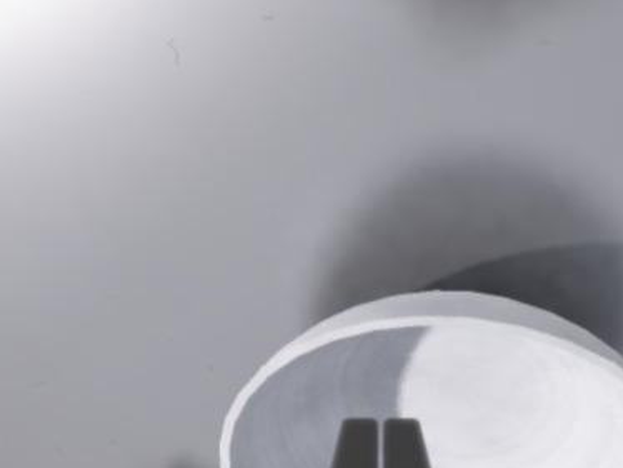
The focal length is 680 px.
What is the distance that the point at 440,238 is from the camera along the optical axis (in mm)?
216

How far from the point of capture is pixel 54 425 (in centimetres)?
31.4

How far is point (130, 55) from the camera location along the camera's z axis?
0.681 ft

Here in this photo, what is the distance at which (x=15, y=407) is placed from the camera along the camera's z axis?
0.31 meters

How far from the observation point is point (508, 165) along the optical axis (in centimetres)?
19.7

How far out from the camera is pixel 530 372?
0.23 m

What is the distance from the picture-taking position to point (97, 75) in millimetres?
214

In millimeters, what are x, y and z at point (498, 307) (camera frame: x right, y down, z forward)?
(50, 19, 176)

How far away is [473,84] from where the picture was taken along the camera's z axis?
18.7 cm
